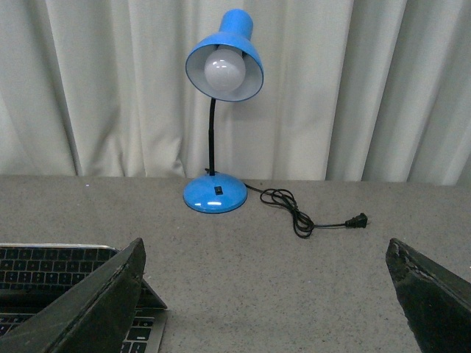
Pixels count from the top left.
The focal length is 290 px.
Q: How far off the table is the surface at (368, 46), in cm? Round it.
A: approximately 29cm
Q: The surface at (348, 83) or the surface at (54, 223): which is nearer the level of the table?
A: the surface at (54, 223)
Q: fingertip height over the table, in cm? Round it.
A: approximately 28cm
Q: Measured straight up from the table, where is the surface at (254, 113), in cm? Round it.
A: approximately 16cm
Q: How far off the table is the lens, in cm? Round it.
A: approximately 35cm
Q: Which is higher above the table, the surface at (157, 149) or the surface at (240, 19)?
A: the surface at (240, 19)
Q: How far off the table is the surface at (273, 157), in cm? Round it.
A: approximately 6cm
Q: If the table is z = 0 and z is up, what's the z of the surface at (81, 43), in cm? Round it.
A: approximately 30cm
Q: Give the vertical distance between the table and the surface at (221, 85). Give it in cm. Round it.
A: approximately 26cm
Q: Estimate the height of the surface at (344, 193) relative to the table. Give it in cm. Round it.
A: approximately 0cm
